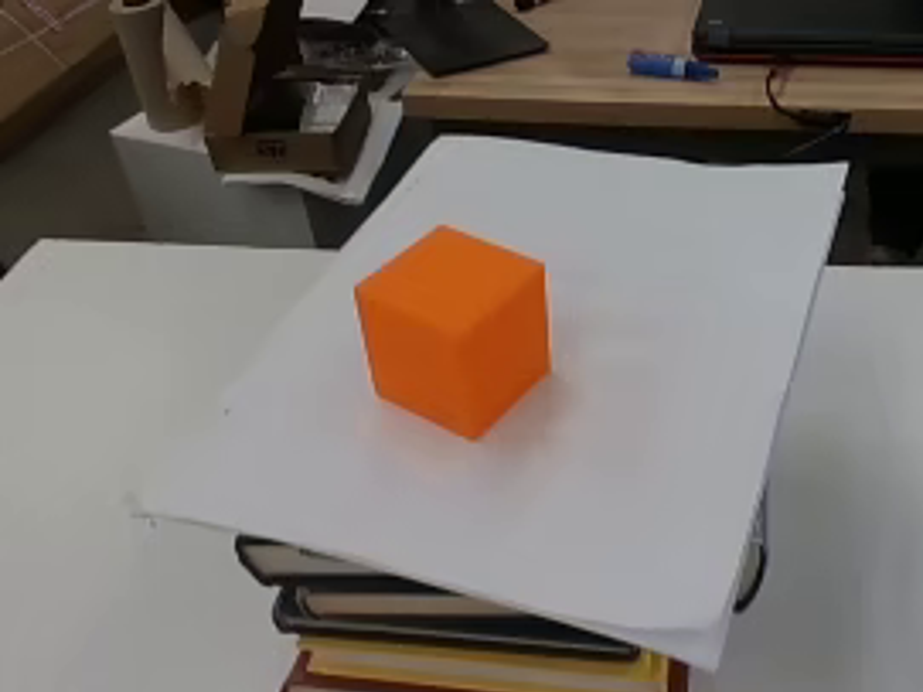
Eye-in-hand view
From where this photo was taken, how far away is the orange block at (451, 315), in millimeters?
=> ~355 millimeters
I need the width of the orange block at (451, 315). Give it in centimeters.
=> ~8.0 centimeters
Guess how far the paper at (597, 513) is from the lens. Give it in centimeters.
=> ~34.8 centimeters
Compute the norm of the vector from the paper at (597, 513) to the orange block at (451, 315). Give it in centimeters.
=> ~8.4 centimeters
